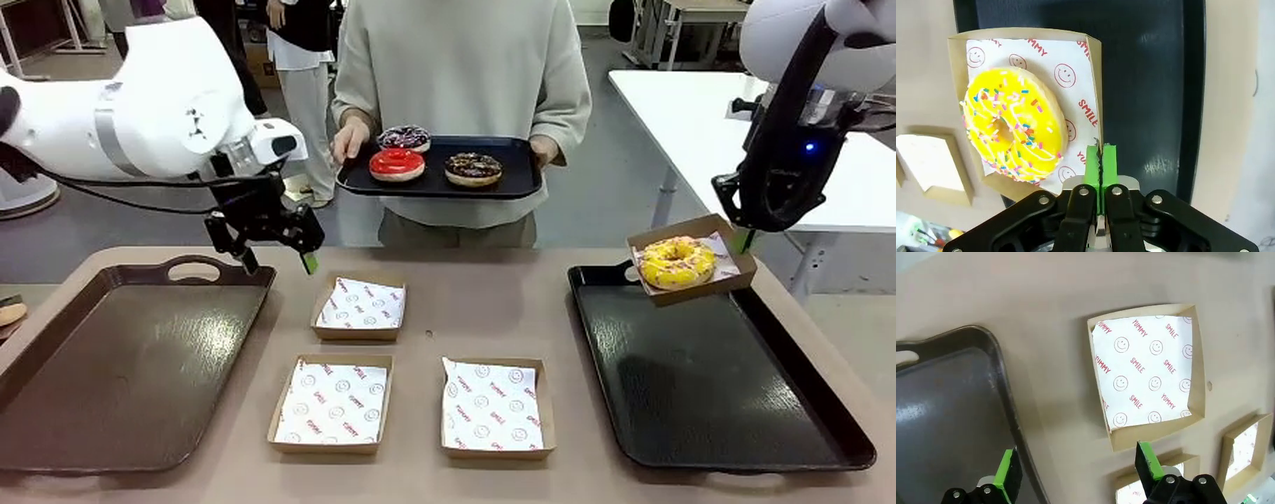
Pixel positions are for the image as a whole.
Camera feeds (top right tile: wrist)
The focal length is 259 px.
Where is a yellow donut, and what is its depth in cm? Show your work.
Location: (1013, 124)
Opposite edges: (980, 73), (1050, 174)
Span in pixels = sqrt((1050 - 980)^2 + (174 - 73)^2) = 123 px
True span: about 7.8 cm
Depth = focal length * true span / span in pixels = 259 * 7.8 / 123 = 16.4 cm
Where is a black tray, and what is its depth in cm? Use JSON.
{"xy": [1153, 21], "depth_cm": 27.8}
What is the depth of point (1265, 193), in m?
1.250
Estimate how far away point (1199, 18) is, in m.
0.254
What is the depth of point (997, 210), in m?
0.415
